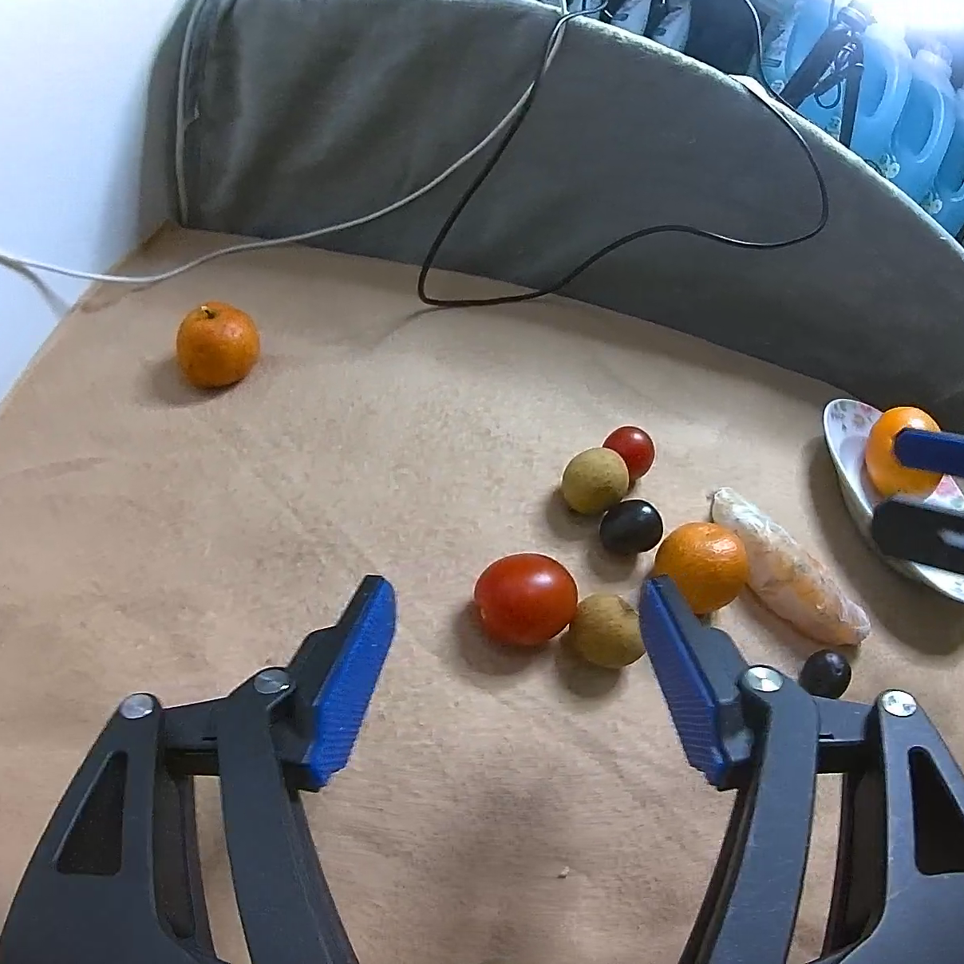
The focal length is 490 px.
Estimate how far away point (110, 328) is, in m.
0.19
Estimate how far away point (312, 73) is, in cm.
20.5
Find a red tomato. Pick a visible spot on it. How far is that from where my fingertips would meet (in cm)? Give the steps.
Where the fingertips would meet: at (517, 585), depth ~ 13.1 cm
Red tomato: at (525, 594), depth ~ 14.5 cm
Ahead = object depth - fingertip depth = 14.5 - 13.1 = 1.4 cm
Right of the fingertips ~ 0.2 cm
Down from the fingertips ~ 0.7 cm
Straight-line distance = sqrt(ahead**2 + right**2 + down**2) = sqrt(1.4**2 + 0.2**2 + 0.7**2) = 1.6 cm
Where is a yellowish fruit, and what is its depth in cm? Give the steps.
Pixel: (596, 479)
Opposite edges: (566, 501), (622, 460)
Apparent size = sqrt((622 - 566)**2 + (501 - 460)**2) = 69 px
Physical size ~ 2.9 cm
Depth = focal length * physical size / apparent size = 490 * 2.9 / 69 = 20.6 cm
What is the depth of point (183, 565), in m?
0.13
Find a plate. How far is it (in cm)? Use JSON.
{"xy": [848, 421], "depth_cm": 30.1}
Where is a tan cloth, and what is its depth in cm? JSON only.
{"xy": [135, 530], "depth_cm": 13.4}
